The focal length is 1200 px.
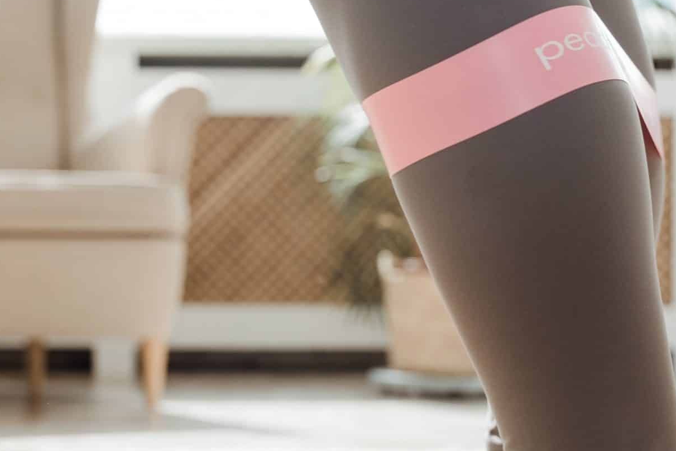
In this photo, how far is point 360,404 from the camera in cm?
234

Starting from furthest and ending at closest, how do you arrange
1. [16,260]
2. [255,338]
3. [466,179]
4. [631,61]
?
[255,338]
[16,260]
[631,61]
[466,179]

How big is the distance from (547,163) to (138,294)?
1782 millimetres

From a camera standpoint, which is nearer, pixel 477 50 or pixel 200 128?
pixel 477 50

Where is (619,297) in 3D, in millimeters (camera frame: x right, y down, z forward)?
(98, 25, 416)

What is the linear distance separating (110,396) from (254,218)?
0.70m

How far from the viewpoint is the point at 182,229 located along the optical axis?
2.18 m

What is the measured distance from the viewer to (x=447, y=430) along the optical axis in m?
1.89

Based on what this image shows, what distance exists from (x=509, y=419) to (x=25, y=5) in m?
2.44

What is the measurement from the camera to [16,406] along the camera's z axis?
229cm

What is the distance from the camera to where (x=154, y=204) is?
2.10m

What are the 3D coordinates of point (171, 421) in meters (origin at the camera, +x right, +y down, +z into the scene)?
(-0.28, 0.33, 2.02)

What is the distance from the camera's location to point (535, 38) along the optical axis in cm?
42

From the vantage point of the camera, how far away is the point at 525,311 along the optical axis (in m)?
0.42

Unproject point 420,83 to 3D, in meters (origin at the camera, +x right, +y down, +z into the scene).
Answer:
(0.03, -0.05, 0.43)

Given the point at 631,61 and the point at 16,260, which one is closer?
the point at 631,61

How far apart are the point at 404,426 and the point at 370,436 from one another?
152 millimetres

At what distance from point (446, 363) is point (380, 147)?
2.06 metres

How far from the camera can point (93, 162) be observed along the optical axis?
8.26 ft

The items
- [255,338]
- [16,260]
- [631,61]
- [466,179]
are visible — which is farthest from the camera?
[255,338]

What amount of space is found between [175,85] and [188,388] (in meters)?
0.78

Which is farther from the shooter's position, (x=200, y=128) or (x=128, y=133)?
(x=200, y=128)

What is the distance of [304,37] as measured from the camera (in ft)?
10.4
